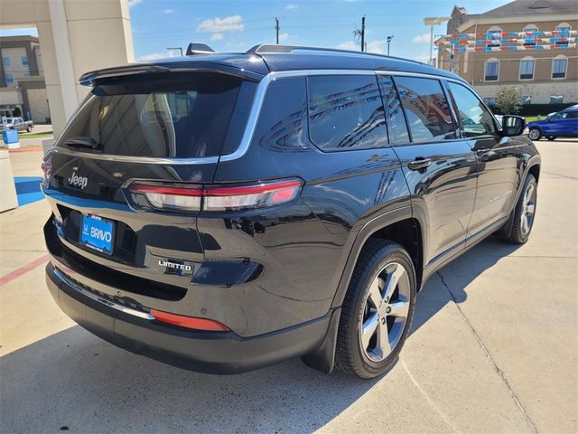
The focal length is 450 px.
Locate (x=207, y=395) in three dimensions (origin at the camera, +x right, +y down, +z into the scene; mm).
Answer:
(-484, 1056, 2641)

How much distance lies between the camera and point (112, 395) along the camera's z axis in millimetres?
2641

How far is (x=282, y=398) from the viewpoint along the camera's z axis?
2.61 meters

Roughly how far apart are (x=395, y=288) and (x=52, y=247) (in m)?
2.12

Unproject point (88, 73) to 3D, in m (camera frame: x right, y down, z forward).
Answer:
(-1.15, -0.82, 2.55)

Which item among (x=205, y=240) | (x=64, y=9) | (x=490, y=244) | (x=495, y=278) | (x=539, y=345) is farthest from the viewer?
(x=64, y=9)

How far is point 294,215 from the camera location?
6.60 feet

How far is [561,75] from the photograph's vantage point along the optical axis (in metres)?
50.4

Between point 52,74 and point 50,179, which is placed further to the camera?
point 52,74

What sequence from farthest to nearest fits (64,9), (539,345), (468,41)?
(468,41) > (64,9) > (539,345)

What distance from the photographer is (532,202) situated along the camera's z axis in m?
5.37

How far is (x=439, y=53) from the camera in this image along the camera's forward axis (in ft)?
209

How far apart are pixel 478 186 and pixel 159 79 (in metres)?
2.74

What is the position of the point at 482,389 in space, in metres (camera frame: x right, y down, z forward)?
(1.16, 1.03, 2.67)

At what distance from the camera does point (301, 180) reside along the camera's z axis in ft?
6.73

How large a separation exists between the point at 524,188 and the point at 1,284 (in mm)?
5516

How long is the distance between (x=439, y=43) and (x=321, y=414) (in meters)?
58.2

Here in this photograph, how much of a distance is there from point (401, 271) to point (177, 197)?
1569 mm

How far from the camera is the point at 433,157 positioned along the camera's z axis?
3.06m

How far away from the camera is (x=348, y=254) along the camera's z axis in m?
2.28

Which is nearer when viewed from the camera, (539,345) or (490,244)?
(539,345)

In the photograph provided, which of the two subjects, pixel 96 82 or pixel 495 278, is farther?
pixel 495 278

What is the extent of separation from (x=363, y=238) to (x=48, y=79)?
10433mm
